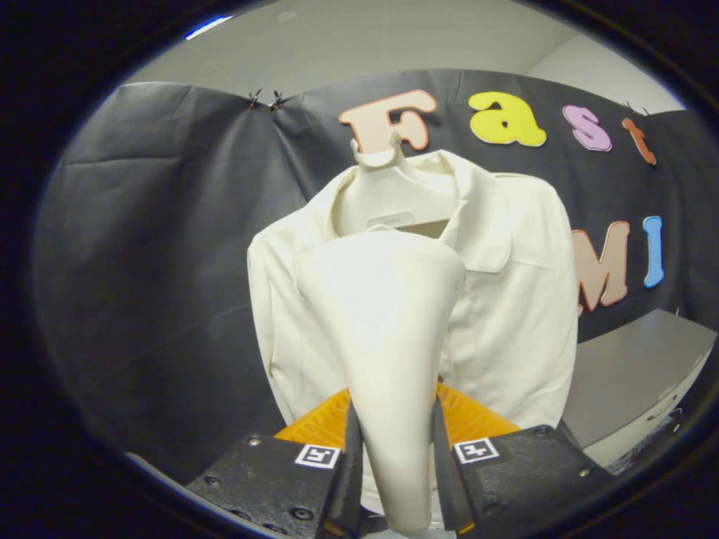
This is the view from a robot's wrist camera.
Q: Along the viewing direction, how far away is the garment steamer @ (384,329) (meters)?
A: about 0.099 metres
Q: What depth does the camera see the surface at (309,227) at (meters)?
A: about 0.263 metres
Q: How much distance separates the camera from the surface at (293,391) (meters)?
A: about 0.288 metres
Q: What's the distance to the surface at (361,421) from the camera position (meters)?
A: about 0.094 metres
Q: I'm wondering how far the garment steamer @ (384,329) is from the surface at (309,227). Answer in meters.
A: about 0.195 metres
